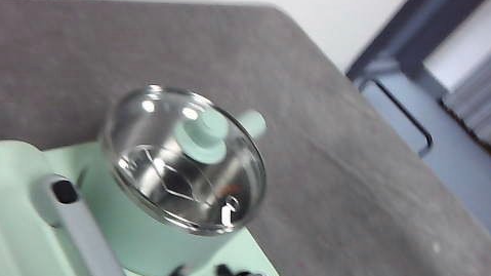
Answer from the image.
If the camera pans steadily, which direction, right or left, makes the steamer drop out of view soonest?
right
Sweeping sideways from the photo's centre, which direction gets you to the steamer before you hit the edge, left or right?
left
